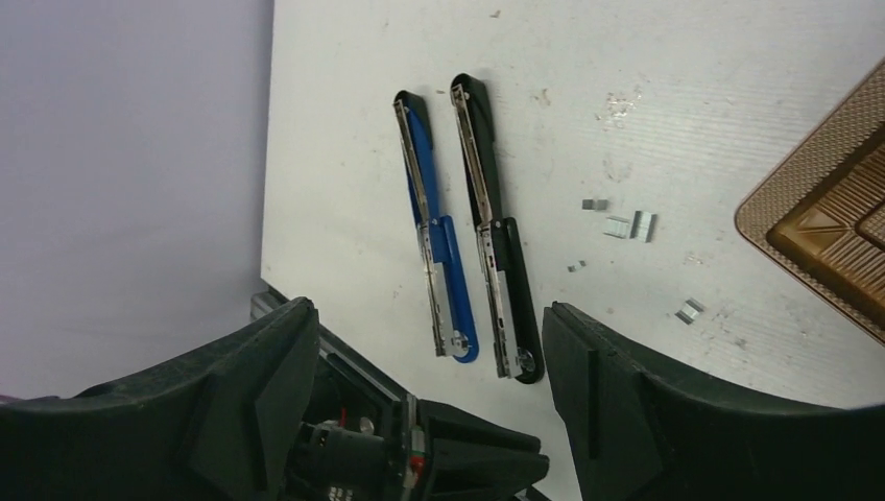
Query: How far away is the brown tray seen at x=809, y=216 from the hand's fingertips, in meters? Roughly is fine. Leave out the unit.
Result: 0.25
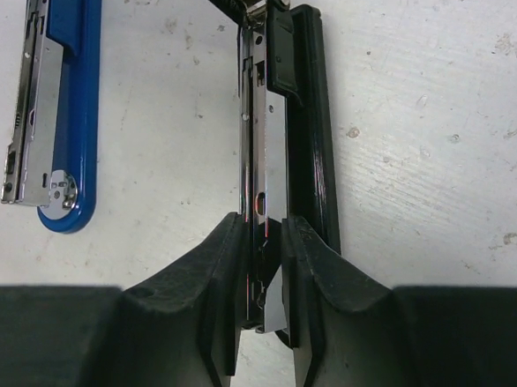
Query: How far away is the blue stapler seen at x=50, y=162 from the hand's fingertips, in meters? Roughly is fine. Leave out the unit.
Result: 0.13
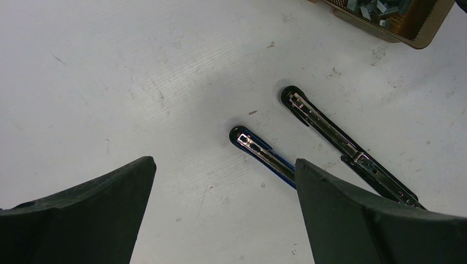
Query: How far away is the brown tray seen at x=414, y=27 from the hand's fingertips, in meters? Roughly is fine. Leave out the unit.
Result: 0.29
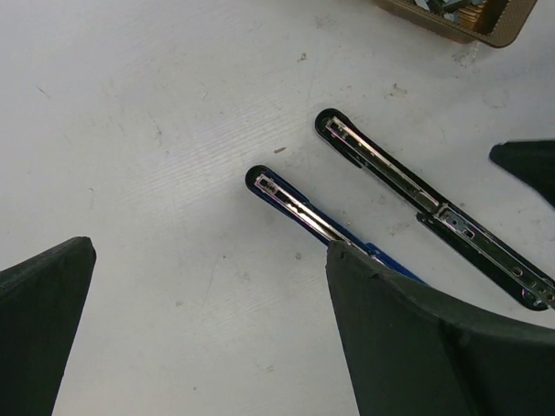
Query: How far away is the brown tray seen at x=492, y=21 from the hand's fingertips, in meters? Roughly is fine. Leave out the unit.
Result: 0.34
